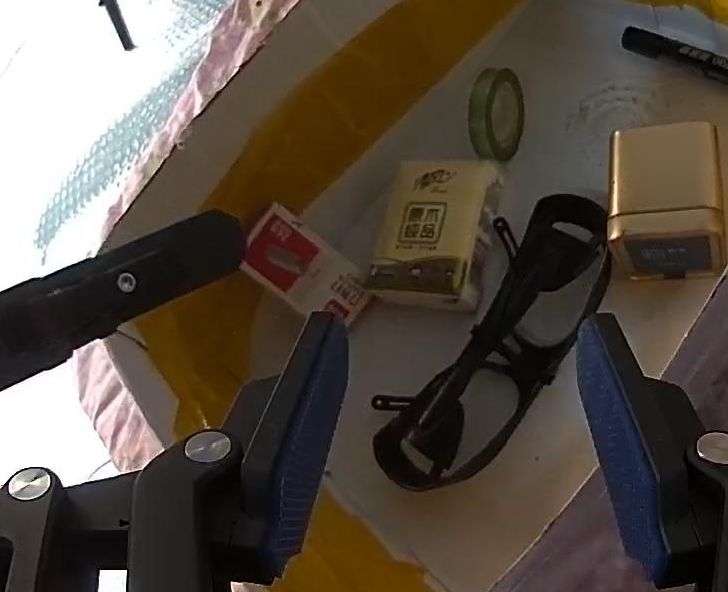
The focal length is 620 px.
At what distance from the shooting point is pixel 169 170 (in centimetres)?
27.3

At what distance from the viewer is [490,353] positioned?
0.865 feet

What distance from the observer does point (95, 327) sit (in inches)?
5.70

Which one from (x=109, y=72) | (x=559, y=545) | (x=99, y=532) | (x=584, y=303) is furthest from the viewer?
(x=109, y=72)

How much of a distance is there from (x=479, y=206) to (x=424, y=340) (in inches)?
2.85

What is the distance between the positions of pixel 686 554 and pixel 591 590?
188 mm

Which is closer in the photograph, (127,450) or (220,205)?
(220,205)

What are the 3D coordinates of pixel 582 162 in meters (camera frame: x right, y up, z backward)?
(0.111, 0.067, -0.296)

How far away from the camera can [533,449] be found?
25.9 centimetres

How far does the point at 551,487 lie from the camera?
0.817 ft

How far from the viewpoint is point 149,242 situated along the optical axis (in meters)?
0.161

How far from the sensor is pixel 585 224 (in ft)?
0.862

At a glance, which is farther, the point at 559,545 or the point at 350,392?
the point at 350,392

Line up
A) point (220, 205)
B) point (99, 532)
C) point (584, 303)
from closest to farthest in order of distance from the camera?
point (99, 532) → point (584, 303) → point (220, 205)

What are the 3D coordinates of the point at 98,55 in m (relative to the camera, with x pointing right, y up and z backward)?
(-0.370, 0.302, -0.737)

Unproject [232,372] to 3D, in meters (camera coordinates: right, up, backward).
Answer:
(-0.073, -0.044, -0.338)

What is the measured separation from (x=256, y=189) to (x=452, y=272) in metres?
0.107

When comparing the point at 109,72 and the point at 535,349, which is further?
the point at 109,72

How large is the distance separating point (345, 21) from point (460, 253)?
0.126 m

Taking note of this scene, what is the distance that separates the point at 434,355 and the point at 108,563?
9.30 inches

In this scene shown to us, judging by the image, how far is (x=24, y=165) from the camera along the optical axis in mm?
734

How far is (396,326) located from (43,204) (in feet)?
1.678

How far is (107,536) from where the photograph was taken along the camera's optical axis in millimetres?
77
